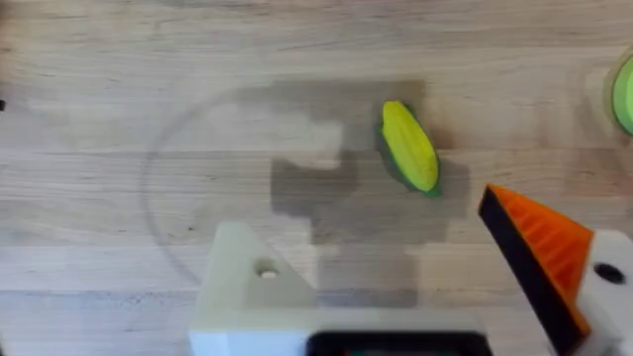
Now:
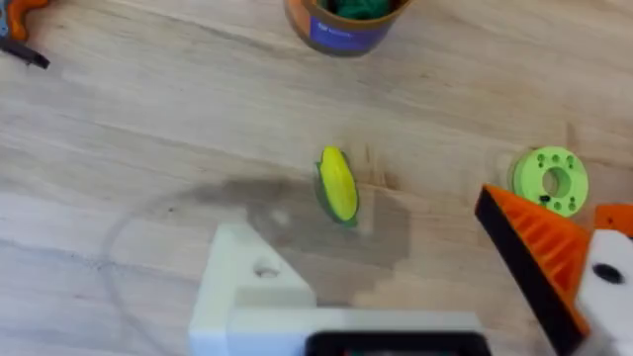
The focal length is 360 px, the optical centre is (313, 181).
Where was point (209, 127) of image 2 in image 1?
[204, 125]
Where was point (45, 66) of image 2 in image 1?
[2, 108]
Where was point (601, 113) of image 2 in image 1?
out of view
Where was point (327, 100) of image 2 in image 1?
[339, 53]
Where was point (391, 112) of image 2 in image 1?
[426, 47]
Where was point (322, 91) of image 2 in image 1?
[330, 43]
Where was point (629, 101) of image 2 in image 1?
out of view
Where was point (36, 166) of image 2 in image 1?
[42, 213]
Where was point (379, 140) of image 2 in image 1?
[416, 91]
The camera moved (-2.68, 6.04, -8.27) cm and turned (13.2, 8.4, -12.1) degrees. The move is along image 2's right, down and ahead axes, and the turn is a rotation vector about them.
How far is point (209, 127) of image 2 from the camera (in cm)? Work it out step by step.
Same point in image 1: (204, 125)
Lens distortion: small
Without the rotation = (204, 125) rotated by (-13.2, -8.4, 12.1) degrees = (152, 179)
Parallax in x = 152 - 209 = -57 px
Pixels from centre = 152 - 313 = -161 px
Depth = (focal length * move right - pixels from centre * move ahead) / parallax = (360 * (-2.68) - (-161) * (-8.27)) / (-57) = (-964.8 - 1331.47) / (-57) = -2296.27 / (-57) = 40.3 cm
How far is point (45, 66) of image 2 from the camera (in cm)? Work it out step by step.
Same point in image 1: (2, 108)
Lens distortion: small
Without the rotation = (2, 108) rotated by (-13.2, -8.4, 12.1) degrees = (-69, 111)
Parallax in x = -69 - 45 = -114 px
Pixels from centre = -69 - 313 = -382 px
Depth = (focal length * move right - pixels from centre * move ahead) / parallax = (360 * (-2.68) - (-382) * (-8.27)) / (-114) = (-964.8 - 3159.14) / (-114) = -4123.94 / (-114) = 36.2 cm
